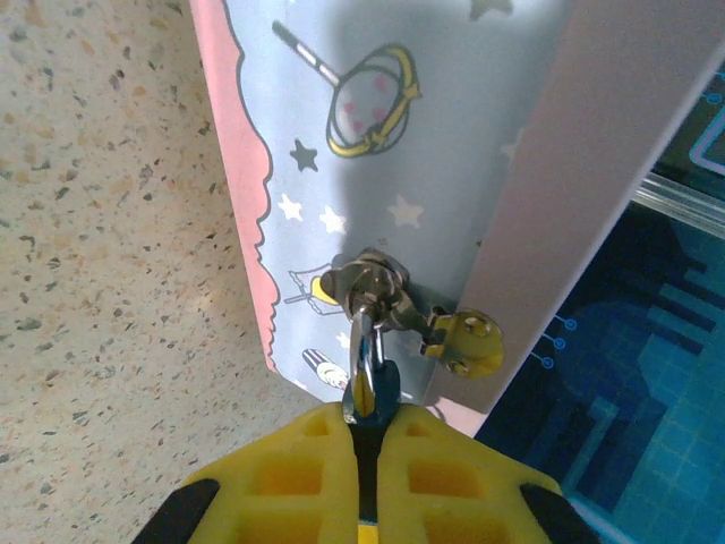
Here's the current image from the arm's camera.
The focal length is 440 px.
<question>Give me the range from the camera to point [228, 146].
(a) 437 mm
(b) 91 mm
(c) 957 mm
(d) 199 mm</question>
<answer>b</answer>
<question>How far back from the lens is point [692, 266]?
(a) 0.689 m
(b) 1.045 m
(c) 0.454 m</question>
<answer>a</answer>
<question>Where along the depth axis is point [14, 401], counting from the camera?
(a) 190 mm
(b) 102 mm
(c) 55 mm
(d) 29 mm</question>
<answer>b</answer>
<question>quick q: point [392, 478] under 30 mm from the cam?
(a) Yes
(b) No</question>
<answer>b</answer>
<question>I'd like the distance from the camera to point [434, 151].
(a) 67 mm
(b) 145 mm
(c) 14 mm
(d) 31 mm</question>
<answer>a</answer>
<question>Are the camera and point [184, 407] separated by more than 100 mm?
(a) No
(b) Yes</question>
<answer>b</answer>
